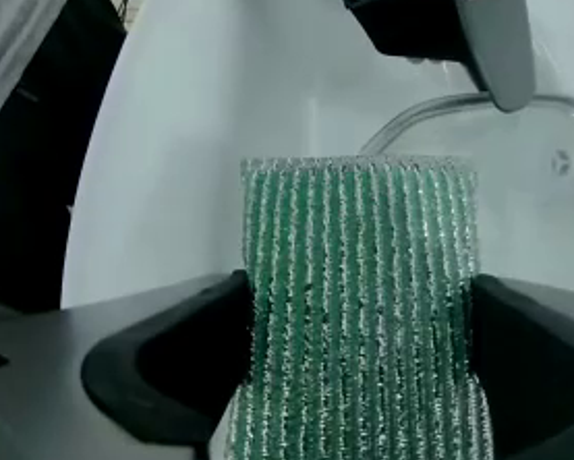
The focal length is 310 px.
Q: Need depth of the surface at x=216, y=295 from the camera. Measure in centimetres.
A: About 8.5 centimetres from the camera.
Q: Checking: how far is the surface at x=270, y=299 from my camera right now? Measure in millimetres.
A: Around 94 millimetres.
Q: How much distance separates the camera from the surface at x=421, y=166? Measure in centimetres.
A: Maybe 9.1 centimetres.
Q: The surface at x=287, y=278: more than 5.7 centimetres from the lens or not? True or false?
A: True
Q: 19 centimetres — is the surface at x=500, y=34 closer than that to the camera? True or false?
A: True
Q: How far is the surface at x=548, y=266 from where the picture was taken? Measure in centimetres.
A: Its depth is about 17.0 centimetres.
